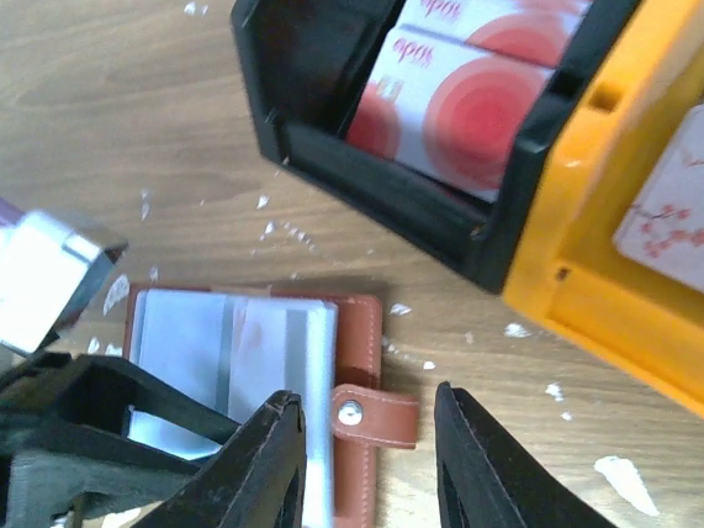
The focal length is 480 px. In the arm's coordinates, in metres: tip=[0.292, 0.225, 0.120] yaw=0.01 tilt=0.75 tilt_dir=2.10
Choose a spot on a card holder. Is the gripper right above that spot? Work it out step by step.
Card holder: pixel (372, 417)
Going straight down, the gripper lands at: (484, 376)
Offset right in the picture ≈ -0.041 m
Offset up in the picture ≈ -0.015 m
Picture right, in the arm's axes = (cos(yaw), sin(yaw)) = (cos(0.01), sin(0.01)) = (1.000, 0.010)
Picture up, in the arm's axes = (-sin(yaw), cos(yaw)) = (-0.010, 1.000)
Move = offset right × picture right + offset up × picture up = -0.041 × (1.000, 0.010) + (-0.015) × (-0.010, 1.000) = (-0.041, -0.015) m
New position = tip + move = (0.292, 0.225) + (-0.041, -0.015) = (0.251, 0.210) m
Distance to move = √((-0.041)² + (-0.015)²) = 0.044 m
Lined up (within 0.02 m)? 0.044 ≥ 0.02, so no
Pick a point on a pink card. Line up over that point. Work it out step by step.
Pink card: pixel (534, 35)
Going straight down, the gripper lands at: (484, 376)
Offset right in the picture ≈ 0.029 m
Offset up in the picture ≈ 0.134 m
Picture right, in the arm's axes = (cos(yaw), sin(yaw)) = (cos(0.01), sin(0.01)) = (1.000, 0.010)
Picture up, in the arm's axes = (-sin(yaw), cos(yaw)) = (-0.010, 1.000)
Move = offset right × picture right + offset up × picture up = 0.029 × (1.000, 0.010) + 0.134 × (-0.010, 1.000) = (0.028, 0.134) m
New position = tip + move = (0.292, 0.225) + (0.028, 0.134) = (0.320, 0.359) m
Distance to move = √(0.028² + 0.134²) = 0.137 m
Lined up to begin with (within 0.02 m)? 0.137 ≥ 0.02, so no
